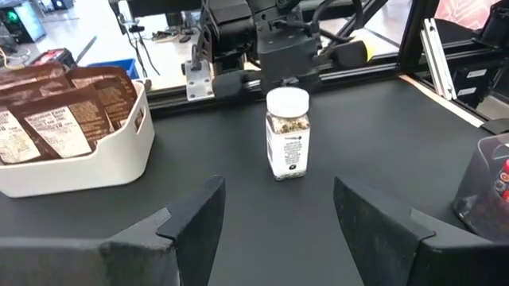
Relative to the white tray near 112,167, how far left/right, up/down and forward/back is the jar near 287,121, using the camera's directions?
Answer: right 206 mm; up 51 mm; back 38 mm
The white lid narrower than 19 mm?
Answer: no
Hey, the place where the white tray near 112,167 is: how would the white lid near 287,98 have to move to get there, in the camera's left/right, up/down and forward/back?
Answer: left 207 mm; down 76 mm; forward 36 mm
